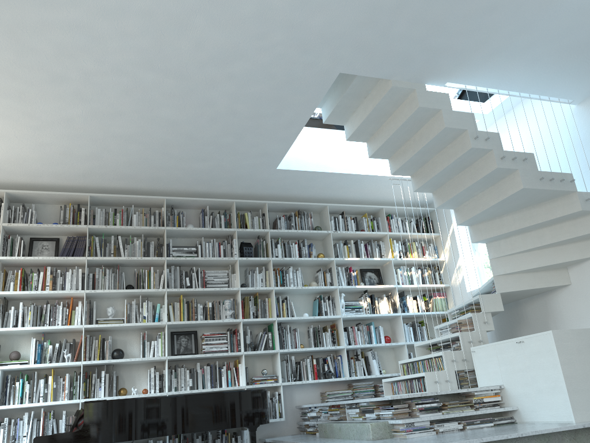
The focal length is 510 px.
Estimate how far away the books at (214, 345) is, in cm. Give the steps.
Opposite edges: (201, 346), (228, 344)
Physical size ≈ 30.6 cm
Size in the image = √((228 − 201)² + (346 − 344)²) = 27 px
Depth = focal length × physical size ÷ size in the image = 510 × 30.6 ÷ 27 = 578.0 cm
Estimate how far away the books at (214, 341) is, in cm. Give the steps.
Opposite edges: (201, 341), (227, 340)
Physical size ≈ 29.3 cm
Size in the image = √((227 − 201)² + (341 − 340)²) = 26 px
Depth = focal length × physical size ÷ size in the image = 510 × 29.3 ÷ 26 = 574.7 cm
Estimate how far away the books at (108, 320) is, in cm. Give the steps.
Opposite edges: (95, 321), (124, 320)
Physical size ≈ 30.9 cm
Size in the image = √((124 − 95)² + (321 − 320)²) = 29 px
Depth = focal length × physical size ÷ size in the image = 510 × 30.9 ÷ 29 = 543.4 cm
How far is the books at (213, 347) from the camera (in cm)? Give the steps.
Opposite edges: (201, 348), (228, 347)
Physical size ≈ 30.4 cm
Size in the image = √((228 − 201)² + (348 − 347)²) = 27 px
Depth = focal length × physical size ÷ size in the image = 510 × 30.4 ÷ 27 = 574.2 cm
